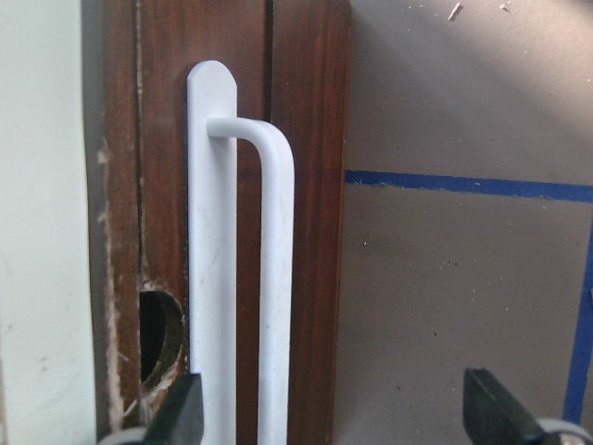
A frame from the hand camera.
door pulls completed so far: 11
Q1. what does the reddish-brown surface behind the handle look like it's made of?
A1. it looks like it's made of wood.

Q2. Depth-wise, how much farther is the white bar handle at 275,278 than the surface at 38,179 (cm)?
A2. 4.4

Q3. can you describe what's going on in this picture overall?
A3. a white bar handle on a long backing plate sits against dark reddish-brown wood, with a round hole in the wood to its left. to the right is a plain greyish-brown surface marked with blue lines and dotted with a few bits of debris. dark gripper tips poke in at the bottom edge.

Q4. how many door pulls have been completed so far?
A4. 11 door pulls

